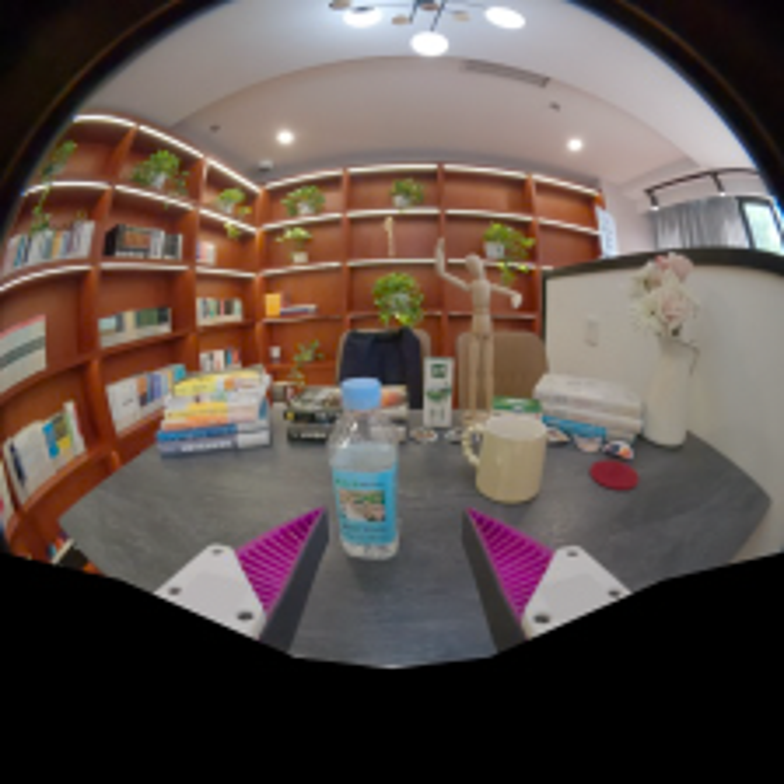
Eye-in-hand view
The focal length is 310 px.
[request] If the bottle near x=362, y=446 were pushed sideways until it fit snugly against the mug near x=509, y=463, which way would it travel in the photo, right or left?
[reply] right
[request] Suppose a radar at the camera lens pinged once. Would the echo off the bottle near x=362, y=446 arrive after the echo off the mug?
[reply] no
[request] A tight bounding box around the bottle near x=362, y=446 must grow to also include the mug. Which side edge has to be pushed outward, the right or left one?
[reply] right
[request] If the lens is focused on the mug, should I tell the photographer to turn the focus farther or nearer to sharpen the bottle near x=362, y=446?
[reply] nearer
